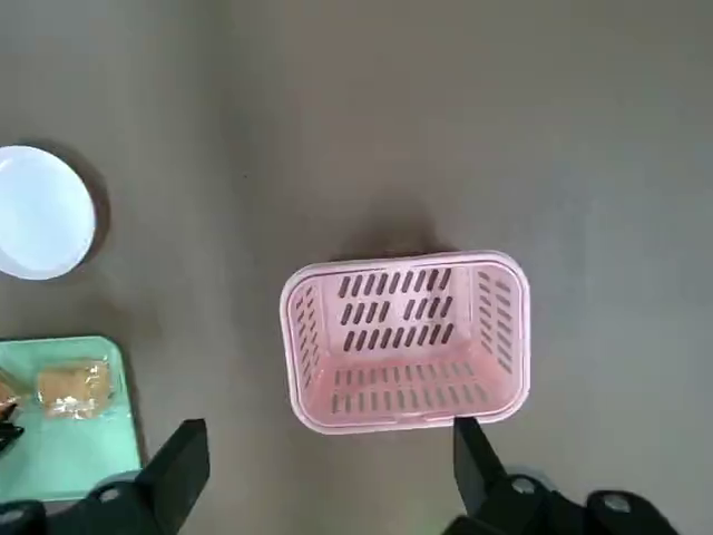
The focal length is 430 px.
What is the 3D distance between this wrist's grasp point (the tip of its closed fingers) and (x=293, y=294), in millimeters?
319

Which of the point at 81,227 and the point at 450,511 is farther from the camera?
the point at 450,511

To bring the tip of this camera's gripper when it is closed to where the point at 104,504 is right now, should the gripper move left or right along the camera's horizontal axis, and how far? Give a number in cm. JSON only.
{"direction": "left", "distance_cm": 4.5}

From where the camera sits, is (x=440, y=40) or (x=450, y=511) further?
(x=450, y=511)

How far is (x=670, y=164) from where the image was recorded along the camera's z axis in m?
0.579

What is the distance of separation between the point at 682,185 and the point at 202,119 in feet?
2.159

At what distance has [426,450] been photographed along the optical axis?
0.665 m

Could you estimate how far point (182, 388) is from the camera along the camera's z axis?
2.144 feet

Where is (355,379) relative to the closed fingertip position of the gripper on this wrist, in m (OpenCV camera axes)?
(0.006, 0.096, 0.436)

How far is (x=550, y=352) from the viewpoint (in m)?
0.633

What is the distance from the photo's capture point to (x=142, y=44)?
560 millimetres

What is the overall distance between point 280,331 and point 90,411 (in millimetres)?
295

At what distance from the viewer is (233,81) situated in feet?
1.862

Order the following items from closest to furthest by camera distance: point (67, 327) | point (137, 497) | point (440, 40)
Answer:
point (137, 497)
point (440, 40)
point (67, 327)

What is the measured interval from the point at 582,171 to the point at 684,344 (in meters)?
0.304

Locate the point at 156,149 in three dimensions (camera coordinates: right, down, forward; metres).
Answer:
(-0.275, -0.163, 0.586)

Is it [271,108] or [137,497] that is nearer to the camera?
[137,497]

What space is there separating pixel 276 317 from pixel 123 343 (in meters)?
0.238

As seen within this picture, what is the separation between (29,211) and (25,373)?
0.250 m

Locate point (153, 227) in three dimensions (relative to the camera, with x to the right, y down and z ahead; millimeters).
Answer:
(-289, -59, 607)

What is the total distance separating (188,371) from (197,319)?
8.5 centimetres

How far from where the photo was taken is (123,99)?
0.574 meters

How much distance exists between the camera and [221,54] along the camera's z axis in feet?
1.841

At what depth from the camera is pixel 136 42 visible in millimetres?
560

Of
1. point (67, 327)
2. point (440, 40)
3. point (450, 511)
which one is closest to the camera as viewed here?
point (440, 40)

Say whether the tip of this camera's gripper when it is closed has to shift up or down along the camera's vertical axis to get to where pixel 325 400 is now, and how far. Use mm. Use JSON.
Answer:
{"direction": "down", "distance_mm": 109}

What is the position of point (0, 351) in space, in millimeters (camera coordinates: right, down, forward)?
(-537, 123, 643)
